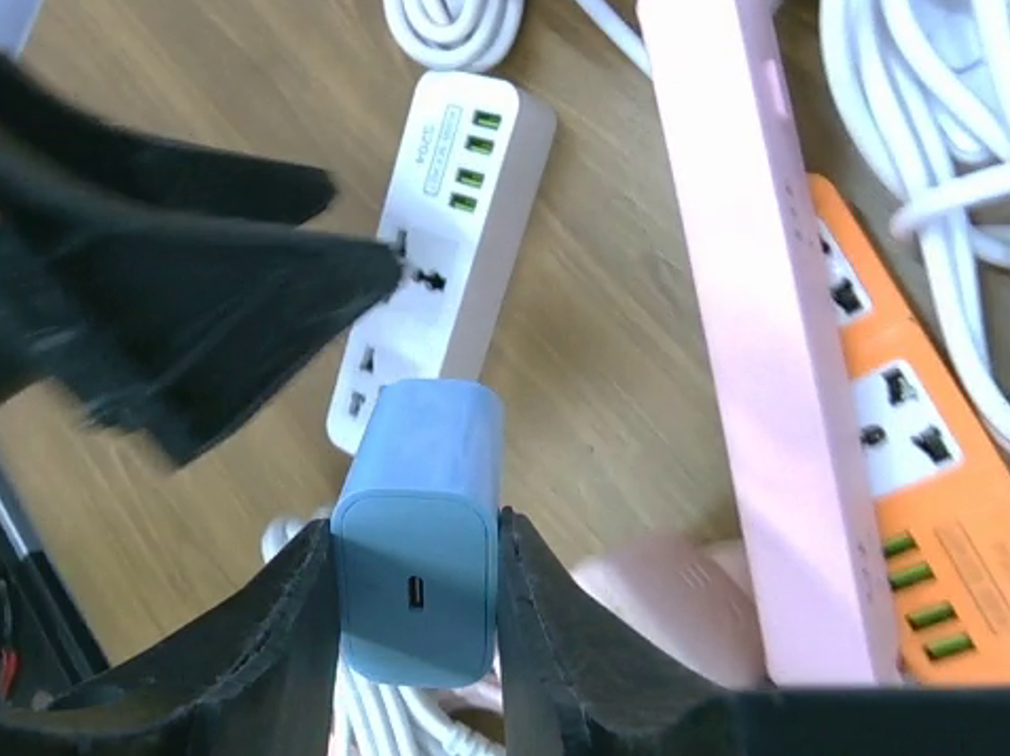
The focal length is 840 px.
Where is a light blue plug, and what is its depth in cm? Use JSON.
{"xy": [416, 513], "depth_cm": 13.2}
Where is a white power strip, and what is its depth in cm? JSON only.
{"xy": [473, 155], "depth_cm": 31.3}
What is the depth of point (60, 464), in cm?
52.8
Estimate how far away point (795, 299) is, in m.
0.21
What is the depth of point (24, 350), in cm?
21.4
